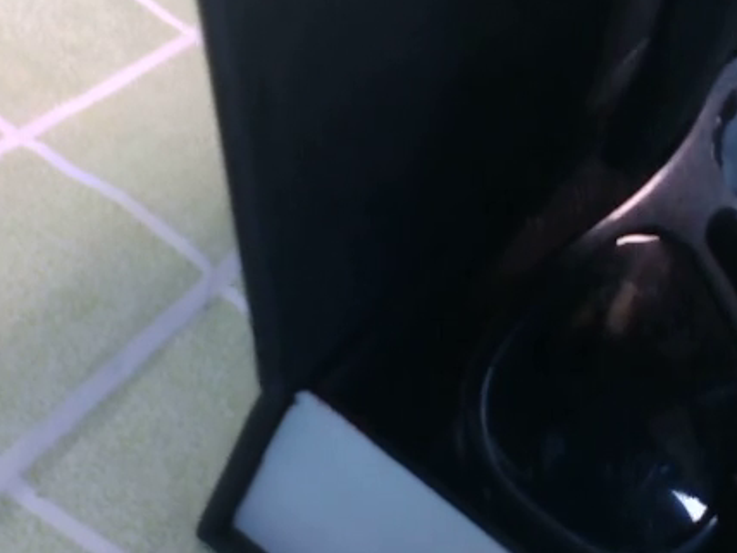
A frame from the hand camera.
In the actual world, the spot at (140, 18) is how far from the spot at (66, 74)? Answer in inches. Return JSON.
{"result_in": 1.0}
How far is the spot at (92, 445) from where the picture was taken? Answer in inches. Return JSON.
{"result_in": 5.6}
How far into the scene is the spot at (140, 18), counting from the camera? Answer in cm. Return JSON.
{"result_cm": 20.6}
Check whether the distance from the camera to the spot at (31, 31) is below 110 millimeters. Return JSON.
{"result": false}
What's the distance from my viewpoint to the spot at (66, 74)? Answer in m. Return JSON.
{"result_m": 0.189}
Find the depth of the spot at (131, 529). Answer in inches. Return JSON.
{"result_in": 5.4}
